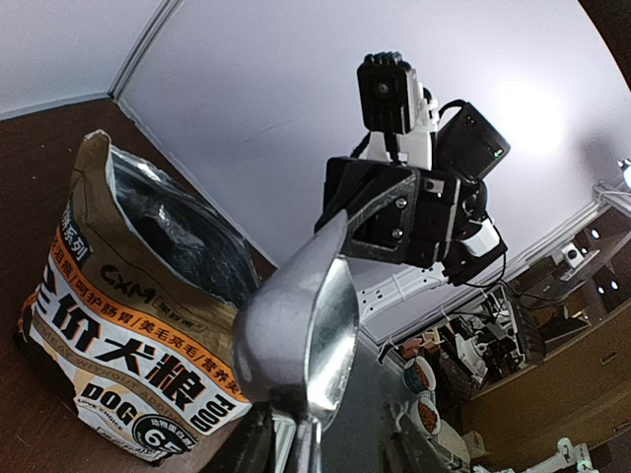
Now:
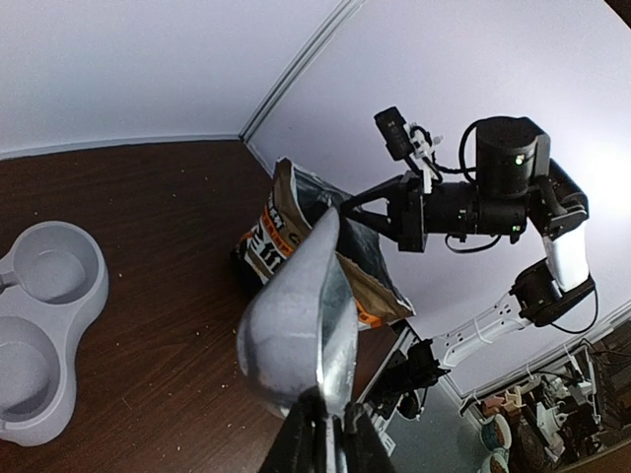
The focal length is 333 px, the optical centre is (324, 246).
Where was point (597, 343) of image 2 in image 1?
[513, 281]
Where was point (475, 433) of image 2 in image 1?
[398, 378]
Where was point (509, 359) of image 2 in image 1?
[422, 302]
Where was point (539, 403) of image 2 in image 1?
[457, 334]
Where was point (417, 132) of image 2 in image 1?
moved
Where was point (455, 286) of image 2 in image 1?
hidden
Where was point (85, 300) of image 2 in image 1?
out of view
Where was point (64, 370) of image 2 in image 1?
out of view
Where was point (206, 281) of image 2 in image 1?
hidden
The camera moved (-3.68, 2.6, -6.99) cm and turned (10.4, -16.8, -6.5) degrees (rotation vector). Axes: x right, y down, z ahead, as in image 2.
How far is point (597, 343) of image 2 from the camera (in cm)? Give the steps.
Match in image 1: (513, 281)
Lens distortion: too large to triangulate
Estimated depth ≈ 58.9 cm
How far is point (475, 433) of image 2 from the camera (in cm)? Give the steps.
Match in image 1: (398, 378)
Lens distortion: too large to triangulate
Estimated depth ≈ 76.5 cm
